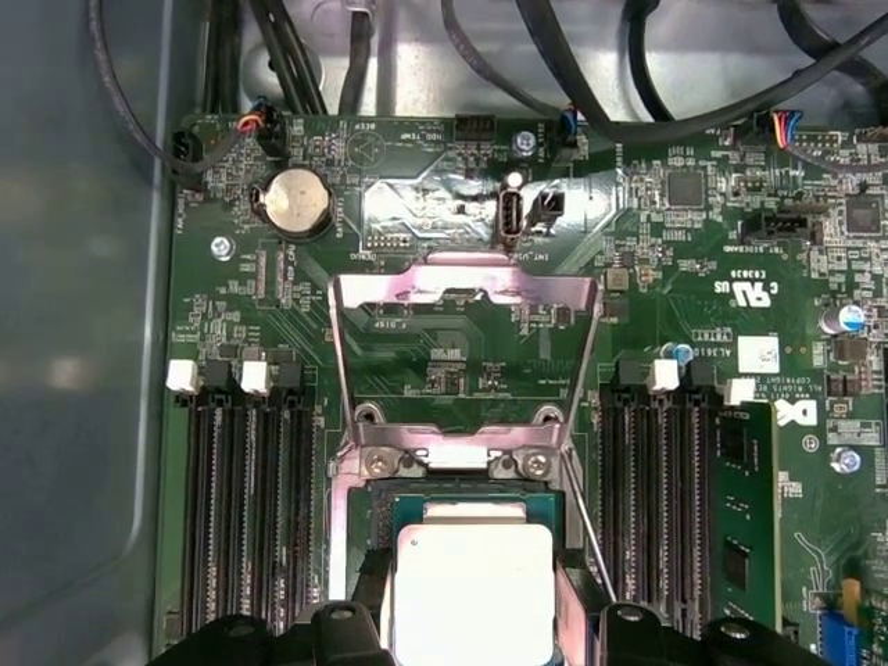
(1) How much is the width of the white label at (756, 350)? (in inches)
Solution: Approximately 0.5in
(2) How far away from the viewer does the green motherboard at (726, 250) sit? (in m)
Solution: Approximately 0.175m
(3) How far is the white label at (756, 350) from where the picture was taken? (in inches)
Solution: Approximately 6.8in
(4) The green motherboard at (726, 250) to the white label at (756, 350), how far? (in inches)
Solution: Approximately 1.3in
